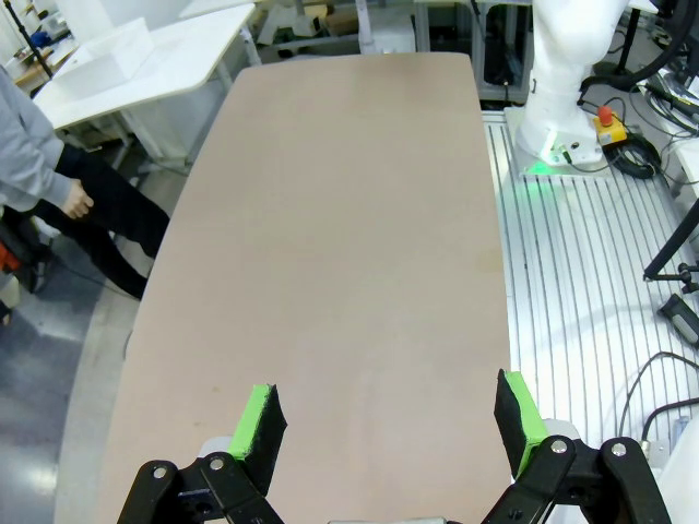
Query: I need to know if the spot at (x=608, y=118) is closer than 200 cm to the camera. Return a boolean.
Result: true
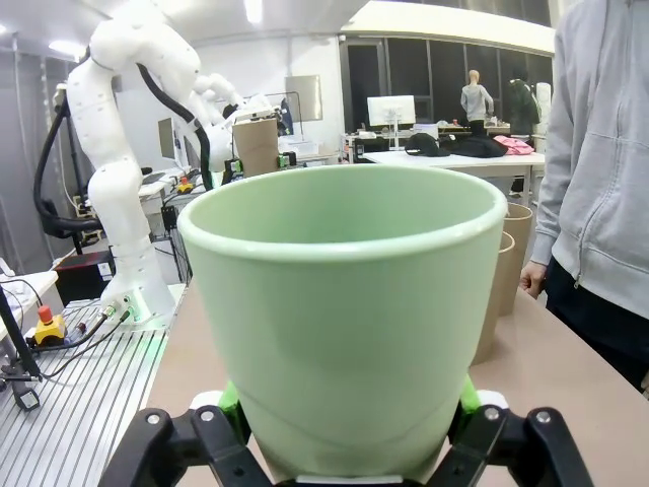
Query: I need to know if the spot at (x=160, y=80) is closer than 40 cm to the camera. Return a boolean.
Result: false
